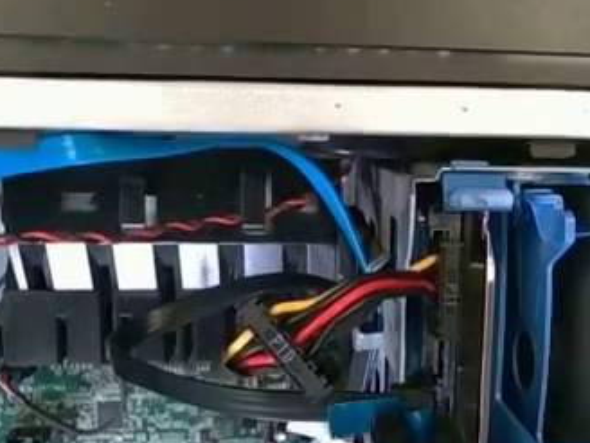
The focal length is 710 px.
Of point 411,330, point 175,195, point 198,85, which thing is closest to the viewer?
point 198,85

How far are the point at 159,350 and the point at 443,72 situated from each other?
0.14 meters

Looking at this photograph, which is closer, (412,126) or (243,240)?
(412,126)

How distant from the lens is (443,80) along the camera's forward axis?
0.512ft

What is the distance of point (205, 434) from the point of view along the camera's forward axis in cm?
32.4

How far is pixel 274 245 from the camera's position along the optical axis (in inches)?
9.05

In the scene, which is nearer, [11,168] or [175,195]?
[11,168]

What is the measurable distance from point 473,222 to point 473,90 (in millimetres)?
38

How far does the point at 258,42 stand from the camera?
0.15m

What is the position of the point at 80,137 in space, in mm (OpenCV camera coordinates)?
(-47, -18, 162)

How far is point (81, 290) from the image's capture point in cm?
23.6

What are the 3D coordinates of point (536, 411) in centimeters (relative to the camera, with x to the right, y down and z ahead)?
(7.4, 5.8, 20.9)

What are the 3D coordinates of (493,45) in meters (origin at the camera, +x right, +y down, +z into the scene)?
(0.044, -0.039, 0.154)

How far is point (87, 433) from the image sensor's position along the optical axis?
32.0cm

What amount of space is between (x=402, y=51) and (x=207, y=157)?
8.5cm

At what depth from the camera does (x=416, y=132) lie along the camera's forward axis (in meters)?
0.16

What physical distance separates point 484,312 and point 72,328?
5.32 inches

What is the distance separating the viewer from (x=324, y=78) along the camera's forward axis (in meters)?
0.15

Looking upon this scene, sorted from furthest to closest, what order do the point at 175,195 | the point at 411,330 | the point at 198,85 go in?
the point at 175,195 > the point at 411,330 > the point at 198,85

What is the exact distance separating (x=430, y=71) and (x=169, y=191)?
97 mm

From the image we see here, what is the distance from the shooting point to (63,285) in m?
0.24

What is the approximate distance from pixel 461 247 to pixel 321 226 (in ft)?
0.20

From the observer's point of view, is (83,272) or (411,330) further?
(83,272)
